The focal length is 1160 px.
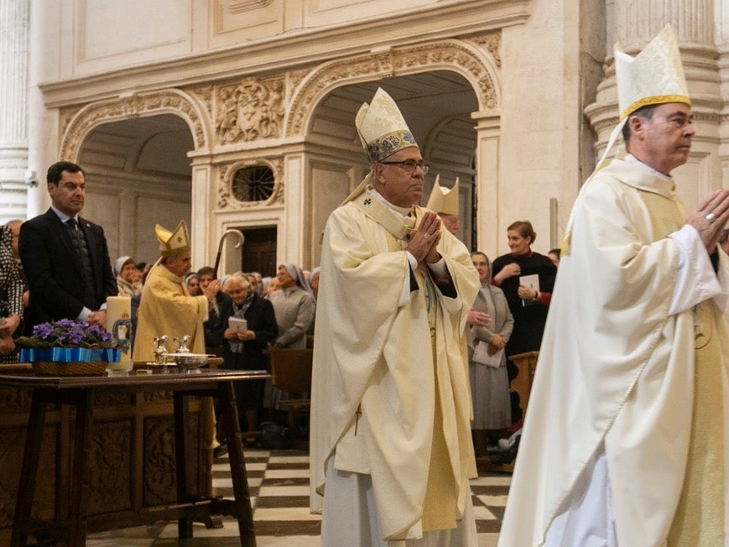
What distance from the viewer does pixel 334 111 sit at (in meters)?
13.4

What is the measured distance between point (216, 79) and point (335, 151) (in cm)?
174

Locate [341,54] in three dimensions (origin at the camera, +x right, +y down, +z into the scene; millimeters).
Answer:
(-254, -2394, 12729)

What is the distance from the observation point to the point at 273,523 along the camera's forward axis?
574 centimetres

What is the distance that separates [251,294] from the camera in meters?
10.1

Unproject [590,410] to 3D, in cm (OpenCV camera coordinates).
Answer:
(63, 38, 319)

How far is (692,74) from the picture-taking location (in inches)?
401

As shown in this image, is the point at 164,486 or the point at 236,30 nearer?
the point at 164,486

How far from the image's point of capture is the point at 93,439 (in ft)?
17.5

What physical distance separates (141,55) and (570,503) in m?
12.6

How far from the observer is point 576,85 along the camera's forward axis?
10816mm

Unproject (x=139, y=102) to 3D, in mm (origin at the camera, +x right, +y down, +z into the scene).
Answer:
(-2866, -2179, 14923)

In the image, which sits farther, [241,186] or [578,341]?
[241,186]

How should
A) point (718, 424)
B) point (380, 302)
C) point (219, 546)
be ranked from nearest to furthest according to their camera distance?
point (718, 424) < point (380, 302) < point (219, 546)

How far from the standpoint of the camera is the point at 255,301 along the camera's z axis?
9.88 m

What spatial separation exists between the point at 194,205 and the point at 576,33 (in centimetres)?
565

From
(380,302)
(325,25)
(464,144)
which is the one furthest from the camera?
(464,144)

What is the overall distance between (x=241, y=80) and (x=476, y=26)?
3449 mm

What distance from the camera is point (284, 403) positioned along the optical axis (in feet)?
30.0

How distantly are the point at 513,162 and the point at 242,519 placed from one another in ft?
22.2

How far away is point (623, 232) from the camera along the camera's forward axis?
323 centimetres

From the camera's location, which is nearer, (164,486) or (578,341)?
(578,341)

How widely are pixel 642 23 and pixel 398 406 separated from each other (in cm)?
709
